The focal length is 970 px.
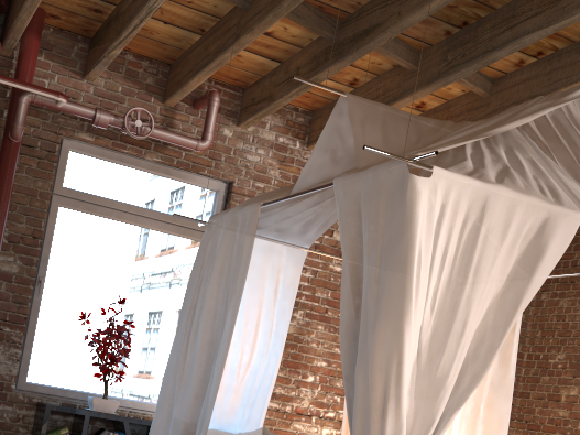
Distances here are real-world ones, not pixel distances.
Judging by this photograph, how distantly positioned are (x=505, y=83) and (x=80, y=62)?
9.44 ft

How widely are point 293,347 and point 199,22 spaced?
2.48m

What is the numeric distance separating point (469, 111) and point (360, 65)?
0.81m

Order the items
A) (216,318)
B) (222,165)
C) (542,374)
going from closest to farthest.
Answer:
(216,318) < (222,165) < (542,374)

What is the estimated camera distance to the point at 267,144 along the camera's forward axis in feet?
24.7

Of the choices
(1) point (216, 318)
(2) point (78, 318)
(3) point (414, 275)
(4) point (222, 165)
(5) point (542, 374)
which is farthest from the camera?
(5) point (542, 374)

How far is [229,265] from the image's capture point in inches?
211

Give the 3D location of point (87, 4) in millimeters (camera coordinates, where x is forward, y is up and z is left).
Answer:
(6488, 1331, 1302)

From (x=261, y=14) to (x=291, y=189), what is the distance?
1.08 metres

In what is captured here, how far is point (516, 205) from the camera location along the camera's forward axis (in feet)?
13.2

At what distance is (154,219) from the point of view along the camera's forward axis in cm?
716

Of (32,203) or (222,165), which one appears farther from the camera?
(222,165)

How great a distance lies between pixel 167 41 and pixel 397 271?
3565 millimetres

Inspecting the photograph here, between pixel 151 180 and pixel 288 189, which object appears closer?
pixel 288 189

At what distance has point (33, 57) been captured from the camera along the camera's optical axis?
657 centimetres

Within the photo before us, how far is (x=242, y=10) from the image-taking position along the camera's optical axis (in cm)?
603

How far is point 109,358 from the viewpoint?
652 centimetres

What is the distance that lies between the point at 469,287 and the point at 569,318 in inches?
175

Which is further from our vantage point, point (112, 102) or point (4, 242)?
point (112, 102)

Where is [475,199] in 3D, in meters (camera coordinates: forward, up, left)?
(3.97, 0.07, -0.74)

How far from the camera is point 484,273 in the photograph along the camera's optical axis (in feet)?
12.9

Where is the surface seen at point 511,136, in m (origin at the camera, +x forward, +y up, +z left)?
(4.75, 0.38, -1.04)

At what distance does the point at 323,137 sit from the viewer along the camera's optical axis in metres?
5.07
